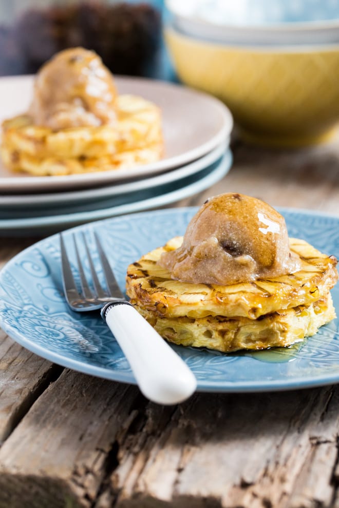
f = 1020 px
Which is the closer of the two, the metal fork neck or the fork tine at (67, 273)? I'd say the metal fork neck.
What's the as-the-crow-flies distance from the metal fork neck at (112, 305) to the fork at (127, 327)? About 3.7 centimetres.
What depth would a depth sensor at the camera report for the fork? 46.2 centimetres, roughly.
Under 95 centimetres from the camera, the ice cream scoop at (232, 243)? yes
Next, the distance between the grilled pineapple slice at (243, 328) and the ice cream scoop at (232, 243). Roughly 4.7 centimetres in a straight line.
The spot at (223, 320) and the spot at (181, 214): how much farther off is the second one? 14.6 centimetres.
Give the depth of the grilled pineapple slice at (243, 328) relative to the camera. Somewhere near 50.1 centimetres.
